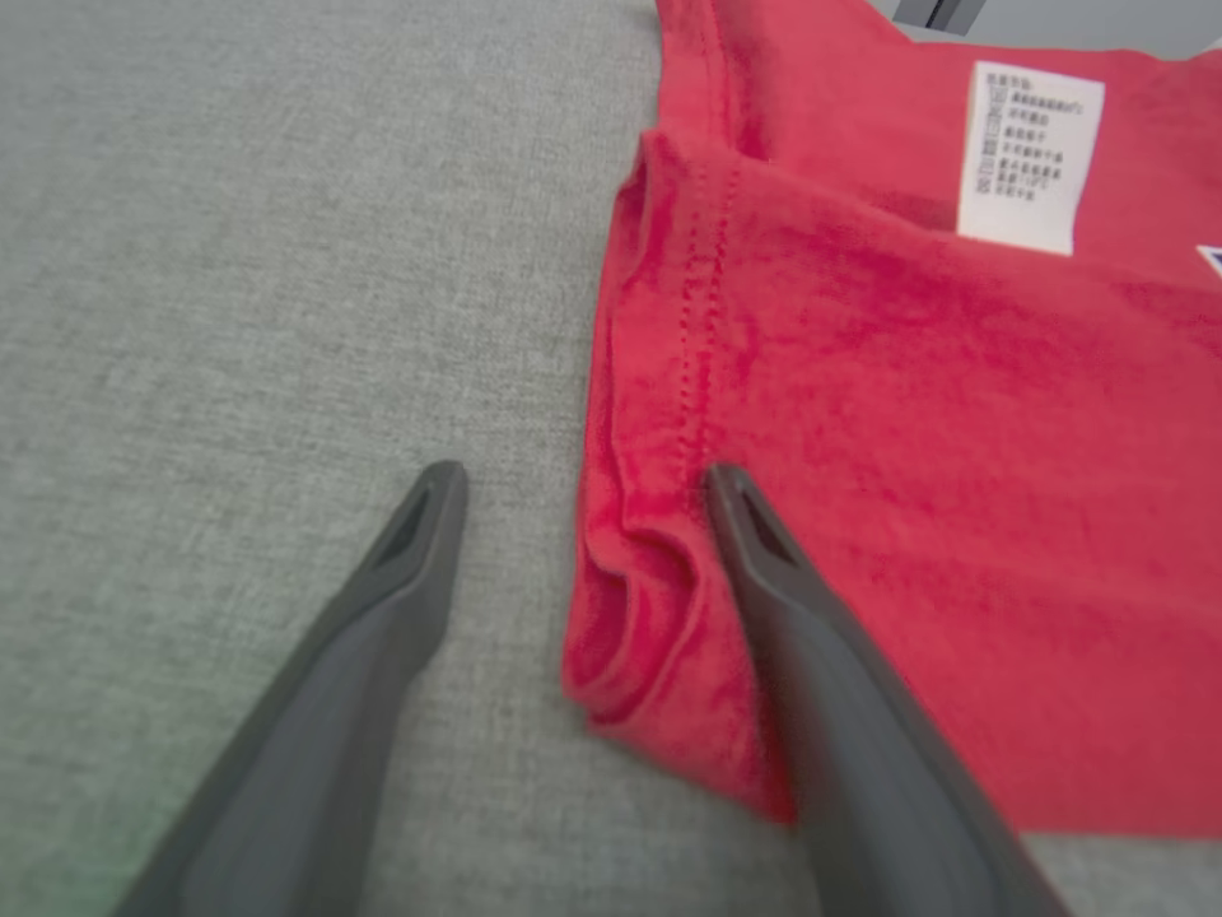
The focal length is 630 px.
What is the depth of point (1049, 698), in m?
0.084
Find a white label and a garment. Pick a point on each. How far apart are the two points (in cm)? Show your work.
White label: at (1032, 110), depth ≈ 11.2 cm
Garment: at (1078, 450), depth ≈ 10.6 cm
Gap in the image plane ≈ 6.3 cm
Depth gap = 11.2 - 10.6 = 0.6 cm
Distance = sqrt(gap in the image plane^2 + depth gap^2) = sqrt(6.3^2 + 0.6^2) = 6.3 cm
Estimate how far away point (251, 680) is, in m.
0.078
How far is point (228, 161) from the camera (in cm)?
13.3
